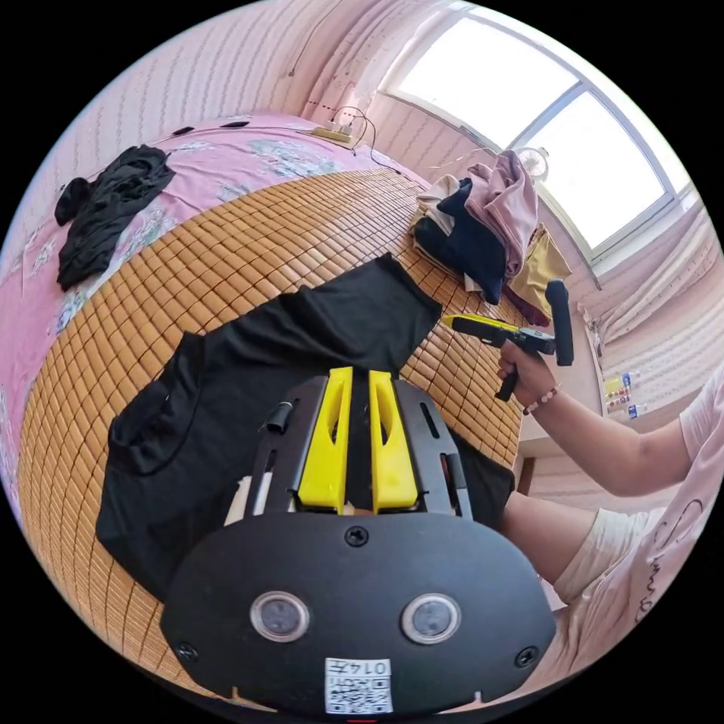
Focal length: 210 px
pixel (385, 193) camera distance:
53.5 centimetres
pixel (308, 341) or pixel (320, 242) in front:
pixel (308, 341)
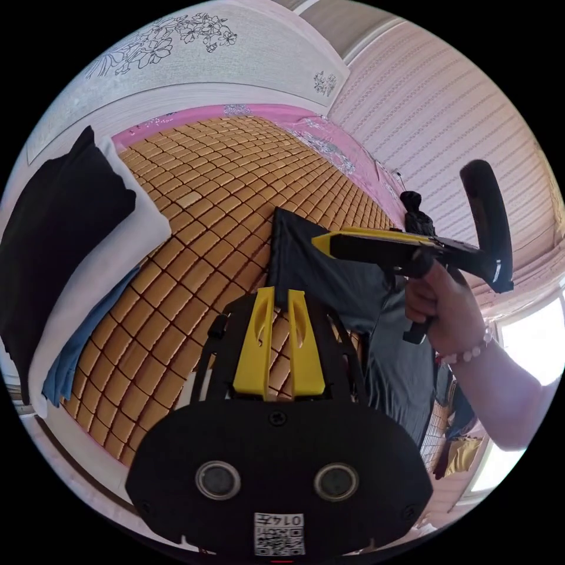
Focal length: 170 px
pixel (246, 260) camera distance:
19.1 centimetres
pixel (364, 329) or pixel (232, 244) in front:
pixel (232, 244)
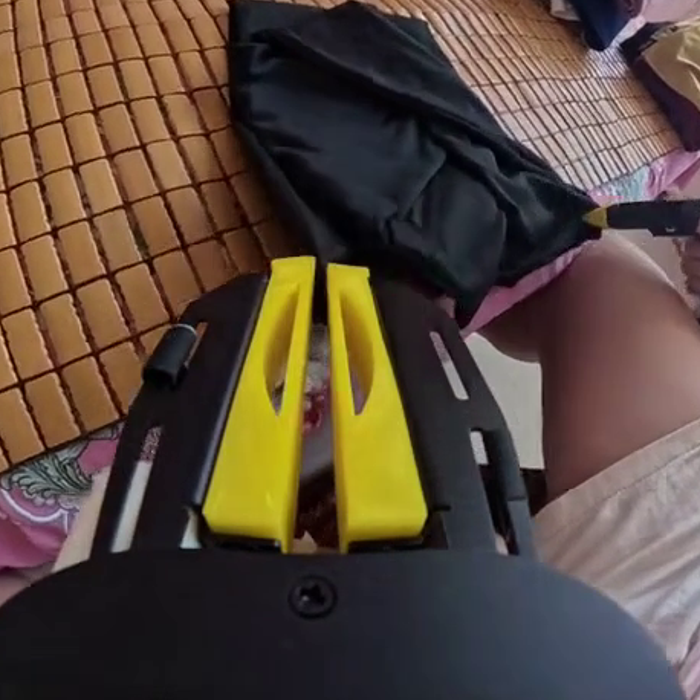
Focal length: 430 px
pixel (75, 278) camera distance:
20.1 centimetres
pixel (173, 187) or pixel (317, 29) in front:
pixel (173, 187)
